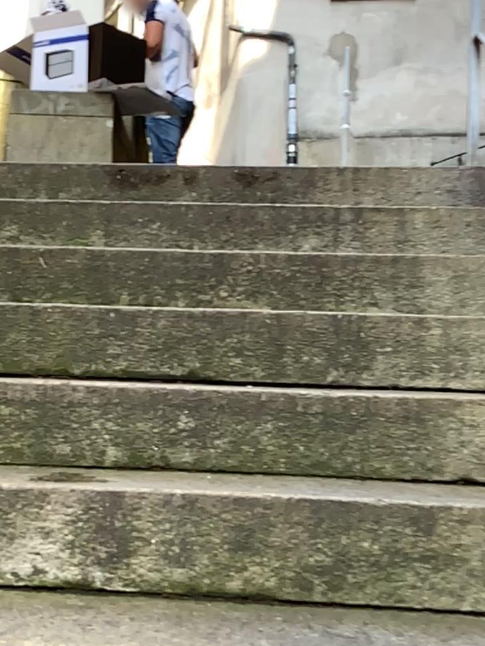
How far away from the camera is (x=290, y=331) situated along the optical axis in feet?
7.86

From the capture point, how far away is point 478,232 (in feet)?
9.23

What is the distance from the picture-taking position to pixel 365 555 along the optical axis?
1675 mm

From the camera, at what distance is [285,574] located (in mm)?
1666

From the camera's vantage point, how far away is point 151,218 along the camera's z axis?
2.93m

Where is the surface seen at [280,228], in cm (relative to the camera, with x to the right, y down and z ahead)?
(10, -26, 288)

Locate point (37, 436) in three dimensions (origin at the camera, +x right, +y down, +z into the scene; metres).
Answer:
(-0.39, 0.22, 2.00)

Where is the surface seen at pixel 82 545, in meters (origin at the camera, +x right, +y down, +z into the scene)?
(-0.26, 0.36, 1.68)

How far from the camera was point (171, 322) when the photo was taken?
2.42 m

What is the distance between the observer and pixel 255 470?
1951 mm

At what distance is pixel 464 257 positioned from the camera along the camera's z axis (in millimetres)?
2704

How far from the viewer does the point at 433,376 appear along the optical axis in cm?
223
